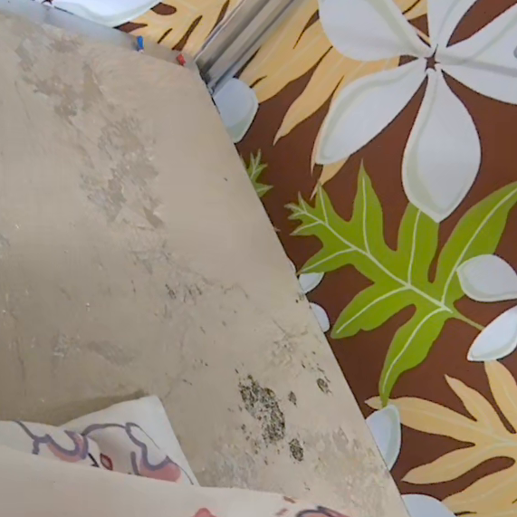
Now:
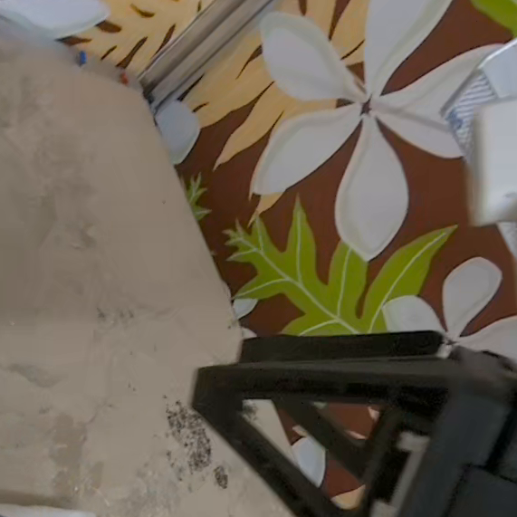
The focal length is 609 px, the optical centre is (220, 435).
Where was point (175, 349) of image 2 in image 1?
[243, 324]
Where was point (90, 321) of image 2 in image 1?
[161, 299]
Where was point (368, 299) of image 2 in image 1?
[441, 261]
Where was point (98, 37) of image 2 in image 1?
[154, 21]
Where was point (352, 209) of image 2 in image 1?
[420, 169]
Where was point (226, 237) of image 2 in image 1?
[289, 211]
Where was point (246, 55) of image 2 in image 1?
[303, 23]
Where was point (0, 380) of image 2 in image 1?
[79, 358]
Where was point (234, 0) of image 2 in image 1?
out of view
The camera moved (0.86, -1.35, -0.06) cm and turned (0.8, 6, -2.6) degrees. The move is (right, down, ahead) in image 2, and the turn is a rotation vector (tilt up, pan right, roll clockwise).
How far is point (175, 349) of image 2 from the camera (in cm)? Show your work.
Same point in image 1: (243, 324)
Lens distortion: small, but non-square pixels can throw off triangulation
Depth ≈ 53.1 cm
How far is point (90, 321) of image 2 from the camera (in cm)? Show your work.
Same point in image 1: (161, 299)
Lens distortion: small, but non-square pixels can throw off triangulation
Depth ≈ 45.4 cm
